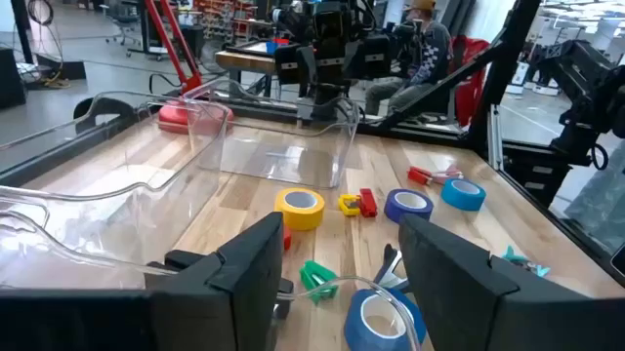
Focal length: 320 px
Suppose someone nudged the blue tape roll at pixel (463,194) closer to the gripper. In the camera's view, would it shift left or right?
Left
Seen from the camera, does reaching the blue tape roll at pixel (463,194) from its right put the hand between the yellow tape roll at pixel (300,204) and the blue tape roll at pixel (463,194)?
No
